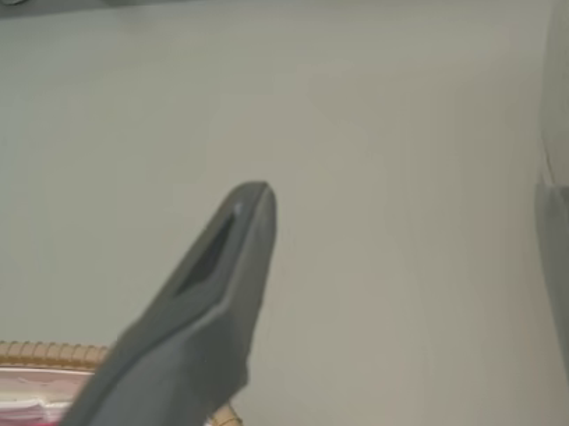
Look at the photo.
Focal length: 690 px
Between point (276,354) and point (18,99), the object deeper in the scene is point (18,99).
Between point (50,71) and point (455,425), the object deeper in the scene is point (50,71).
The depth of point (3,252) is 0.576 m.
The vector from point (276,354) to point (455,425) has a length of 0.127 m.
